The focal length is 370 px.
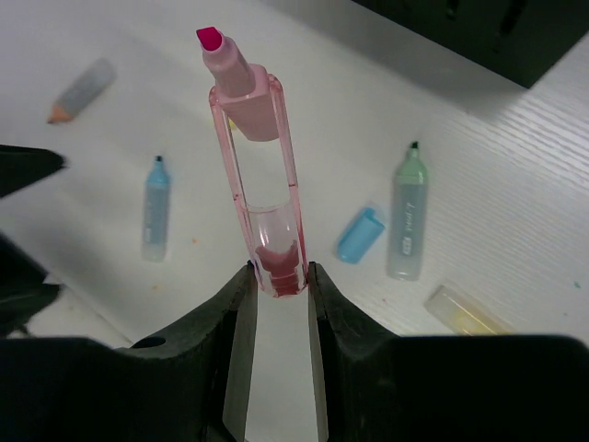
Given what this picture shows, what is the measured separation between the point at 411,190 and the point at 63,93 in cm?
36.3

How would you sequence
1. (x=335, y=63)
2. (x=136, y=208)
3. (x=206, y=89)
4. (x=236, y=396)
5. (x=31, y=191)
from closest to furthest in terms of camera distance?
1. (x=236, y=396)
2. (x=335, y=63)
3. (x=206, y=89)
4. (x=136, y=208)
5. (x=31, y=191)

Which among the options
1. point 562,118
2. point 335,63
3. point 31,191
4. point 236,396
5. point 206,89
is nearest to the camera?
point 236,396

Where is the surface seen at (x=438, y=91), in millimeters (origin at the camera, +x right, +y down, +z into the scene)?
(103, -96, 262)

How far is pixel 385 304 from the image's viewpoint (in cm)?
29.2

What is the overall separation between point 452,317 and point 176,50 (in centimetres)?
33.1

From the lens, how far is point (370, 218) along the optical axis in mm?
277

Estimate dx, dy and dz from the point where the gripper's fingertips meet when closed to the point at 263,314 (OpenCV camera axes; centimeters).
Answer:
(-2.4, 6.4, 18.3)

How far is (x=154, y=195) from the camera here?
1.141ft

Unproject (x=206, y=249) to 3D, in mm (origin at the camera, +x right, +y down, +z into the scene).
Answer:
(-85, 24, 346)

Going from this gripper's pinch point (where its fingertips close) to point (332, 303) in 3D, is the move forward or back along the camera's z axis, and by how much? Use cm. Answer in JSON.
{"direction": "back", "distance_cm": 5.1}

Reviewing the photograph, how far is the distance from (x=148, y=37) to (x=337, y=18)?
0.184m

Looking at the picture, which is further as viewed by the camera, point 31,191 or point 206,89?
point 31,191

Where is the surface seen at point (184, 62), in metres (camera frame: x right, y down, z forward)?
(-0.103, -0.149, 0.332)

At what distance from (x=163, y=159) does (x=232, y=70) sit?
0.257 meters

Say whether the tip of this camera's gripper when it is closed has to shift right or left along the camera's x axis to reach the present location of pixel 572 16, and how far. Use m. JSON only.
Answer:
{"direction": "right", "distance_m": 0.116}

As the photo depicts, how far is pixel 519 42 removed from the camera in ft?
0.618

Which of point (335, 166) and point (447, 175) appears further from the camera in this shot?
point (335, 166)

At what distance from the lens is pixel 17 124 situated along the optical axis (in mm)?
418

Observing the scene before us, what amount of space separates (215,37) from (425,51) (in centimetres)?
20.4

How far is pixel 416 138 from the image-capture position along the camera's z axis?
10.67 inches

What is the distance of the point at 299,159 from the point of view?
0.304 meters

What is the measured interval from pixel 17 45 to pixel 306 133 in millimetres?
359

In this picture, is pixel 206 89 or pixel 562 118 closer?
pixel 562 118

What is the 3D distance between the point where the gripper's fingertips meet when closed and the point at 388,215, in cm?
15.7

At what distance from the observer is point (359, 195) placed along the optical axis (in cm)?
29.0

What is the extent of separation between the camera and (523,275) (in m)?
0.256
